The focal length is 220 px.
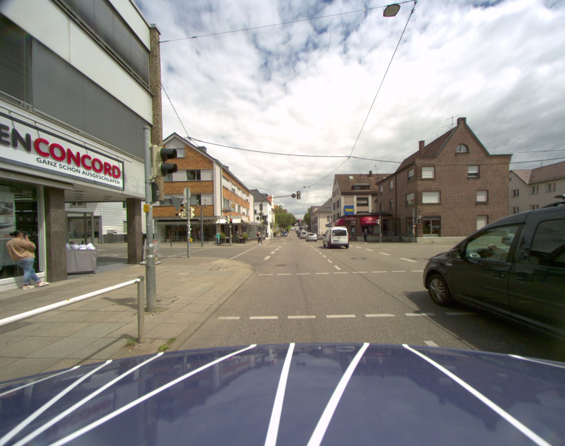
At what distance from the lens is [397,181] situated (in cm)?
3029

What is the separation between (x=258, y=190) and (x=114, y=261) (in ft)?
160

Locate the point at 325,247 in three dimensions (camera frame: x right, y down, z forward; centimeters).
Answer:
(417, 240, 2056)

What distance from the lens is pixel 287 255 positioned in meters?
15.0

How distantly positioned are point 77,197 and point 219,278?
6114 mm

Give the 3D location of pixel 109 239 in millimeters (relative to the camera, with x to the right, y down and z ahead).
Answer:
(-19638, 1982, 26118)

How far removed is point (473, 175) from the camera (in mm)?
25060

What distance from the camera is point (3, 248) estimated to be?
556cm

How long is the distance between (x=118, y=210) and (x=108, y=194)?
23.7 m

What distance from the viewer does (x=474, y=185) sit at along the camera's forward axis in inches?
966

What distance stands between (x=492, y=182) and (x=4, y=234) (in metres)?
36.8

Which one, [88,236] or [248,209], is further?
[248,209]

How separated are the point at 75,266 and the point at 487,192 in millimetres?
35510

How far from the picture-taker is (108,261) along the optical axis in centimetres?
1195

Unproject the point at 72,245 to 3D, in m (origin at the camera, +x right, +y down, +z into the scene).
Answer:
(-7.88, 0.88, 8.66)

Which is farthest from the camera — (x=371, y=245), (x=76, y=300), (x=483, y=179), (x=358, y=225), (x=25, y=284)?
(x=358, y=225)

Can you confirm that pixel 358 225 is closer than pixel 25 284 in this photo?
No

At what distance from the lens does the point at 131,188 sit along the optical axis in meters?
9.21

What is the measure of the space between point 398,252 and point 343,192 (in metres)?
34.1

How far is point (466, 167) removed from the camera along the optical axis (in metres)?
24.7

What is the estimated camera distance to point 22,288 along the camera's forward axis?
5.70 meters

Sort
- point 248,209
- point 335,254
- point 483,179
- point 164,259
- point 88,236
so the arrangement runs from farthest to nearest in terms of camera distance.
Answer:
point 248,209 → point 483,179 → point 335,254 → point 164,259 → point 88,236

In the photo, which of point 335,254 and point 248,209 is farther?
point 248,209
